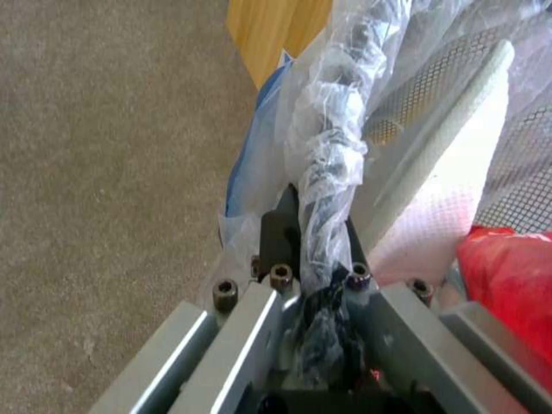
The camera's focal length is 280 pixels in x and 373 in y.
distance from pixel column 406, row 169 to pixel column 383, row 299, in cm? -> 9.9
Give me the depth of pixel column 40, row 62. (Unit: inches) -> 18.6
